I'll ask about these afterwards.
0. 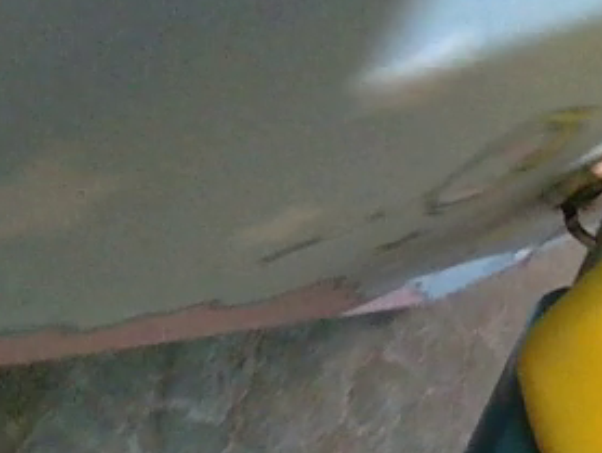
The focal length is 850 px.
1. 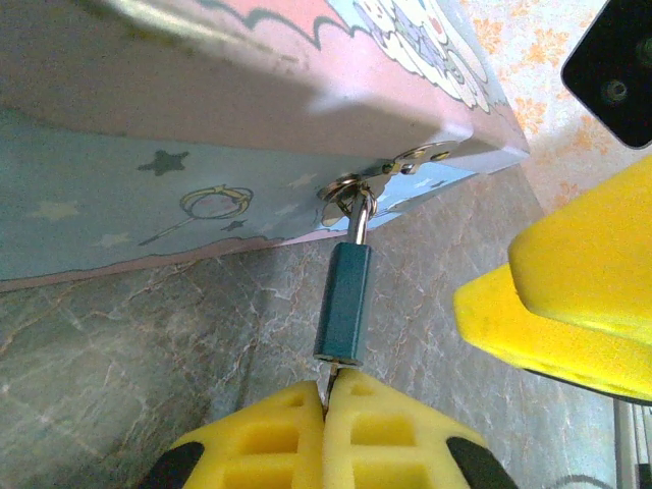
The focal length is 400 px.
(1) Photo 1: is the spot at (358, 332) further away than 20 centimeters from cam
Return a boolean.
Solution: false
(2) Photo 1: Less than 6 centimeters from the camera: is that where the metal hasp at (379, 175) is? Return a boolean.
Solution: false
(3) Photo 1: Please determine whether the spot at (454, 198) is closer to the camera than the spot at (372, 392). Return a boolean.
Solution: false
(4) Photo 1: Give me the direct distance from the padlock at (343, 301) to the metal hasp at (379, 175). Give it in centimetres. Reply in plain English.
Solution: The distance from the padlock at (343, 301) to the metal hasp at (379, 175) is 3.1 centimeters.
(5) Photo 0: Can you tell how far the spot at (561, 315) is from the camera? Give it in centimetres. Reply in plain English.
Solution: The spot at (561, 315) is at a depth of 7.5 centimeters.
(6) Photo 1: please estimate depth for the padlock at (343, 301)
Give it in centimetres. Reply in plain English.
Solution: The padlock at (343, 301) is at a depth of 8.3 centimeters.
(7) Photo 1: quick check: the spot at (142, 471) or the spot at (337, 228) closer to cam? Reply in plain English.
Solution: Weighing the spot at (142, 471) against the spot at (337, 228) for camera distance, the nearer is the spot at (142, 471).
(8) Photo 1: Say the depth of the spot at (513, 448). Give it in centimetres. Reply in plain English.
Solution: Measured from the camera, the spot at (513, 448) is 21.3 centimeters away.
